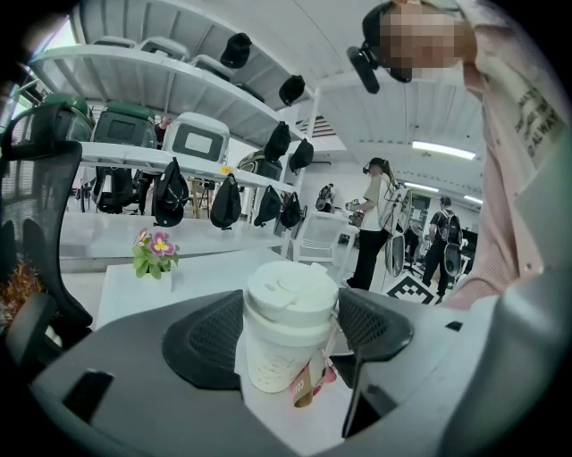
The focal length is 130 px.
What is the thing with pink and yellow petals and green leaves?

a small flower

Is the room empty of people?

No, there are several people in the room.

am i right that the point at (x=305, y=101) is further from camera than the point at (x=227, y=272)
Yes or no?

Yes.

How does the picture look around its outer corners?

The corners are dark and the view is curved, like a fisheye lens.

